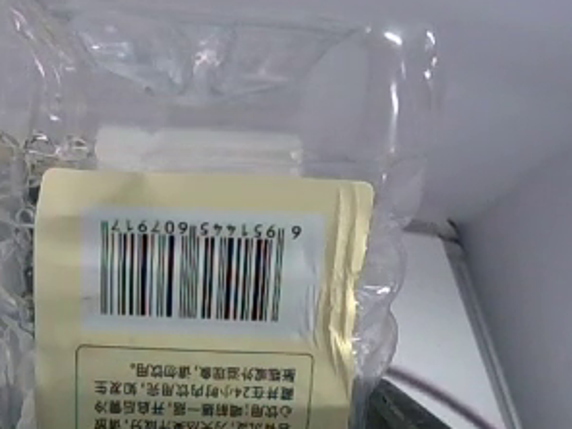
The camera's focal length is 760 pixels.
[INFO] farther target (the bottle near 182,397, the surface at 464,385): The surface at 464,385.
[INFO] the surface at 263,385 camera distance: 12 centimeters.
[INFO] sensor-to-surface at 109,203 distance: 11 centimeters.
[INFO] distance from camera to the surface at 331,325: 12 centimeters.
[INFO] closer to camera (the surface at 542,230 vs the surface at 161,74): The surface at 161,74.
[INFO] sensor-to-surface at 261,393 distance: 12 centimeters.
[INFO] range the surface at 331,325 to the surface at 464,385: 85 centimeters.
